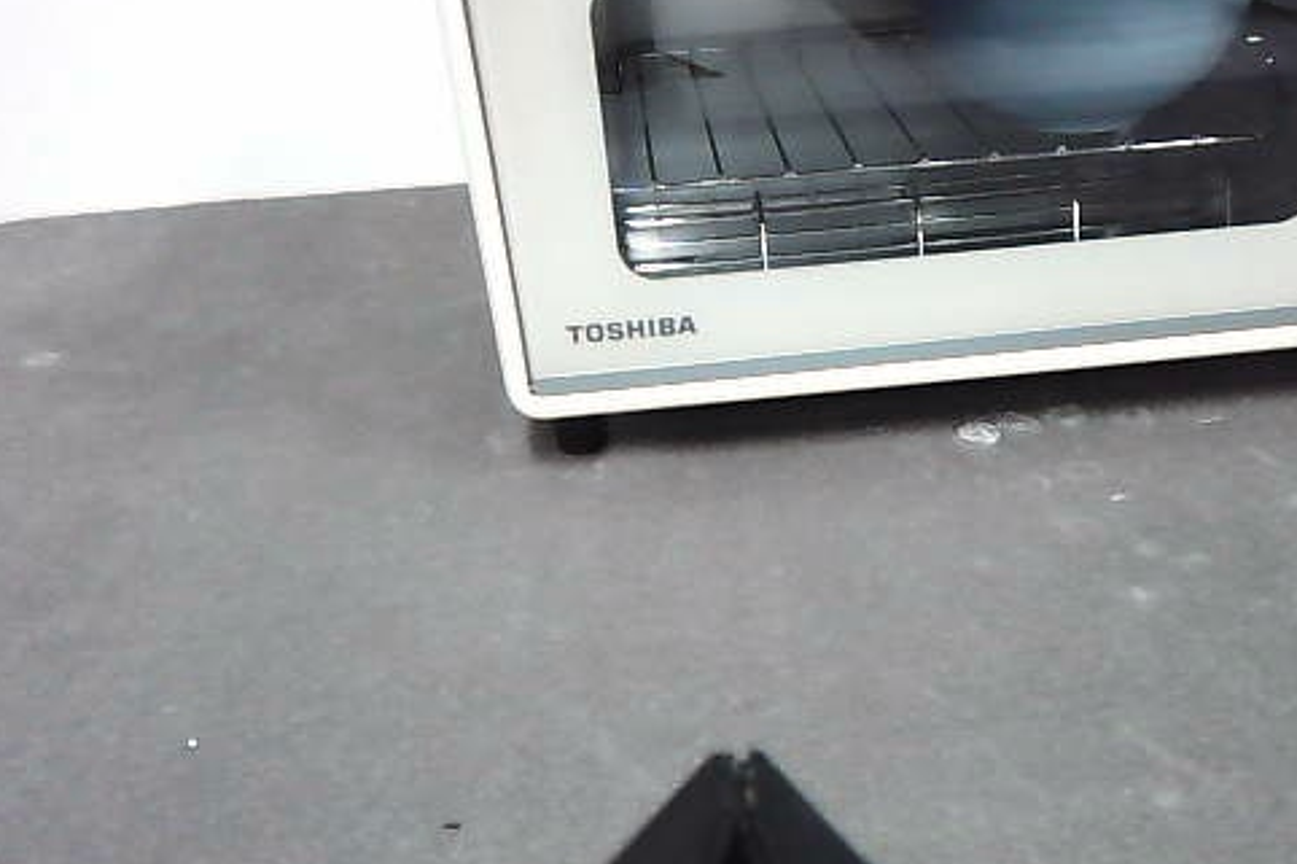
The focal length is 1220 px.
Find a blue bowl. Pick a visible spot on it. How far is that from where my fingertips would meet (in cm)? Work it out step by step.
Where the fingertips would meet: pixel (745, 839), depth ≈ 12.3 cm
Blue bowl: pixel (1066, 47), depth ≈ 35.8 cm
Forward = object depth - fingertip depth = 35.8 - 12.3 = 23.5 cm
Right of the fingertips ≈ 9.5 cm
Down from the fingertips ≈ -17.5 cm
Total distance = sqrt(forward^2 + right^2 + down^2) = sqrt(23.5^2 + 9.5^2 + (-17.5)^2) = 30.8 cm
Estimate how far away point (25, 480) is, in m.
0.437
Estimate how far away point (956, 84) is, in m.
0.361
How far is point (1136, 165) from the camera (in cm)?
38.1
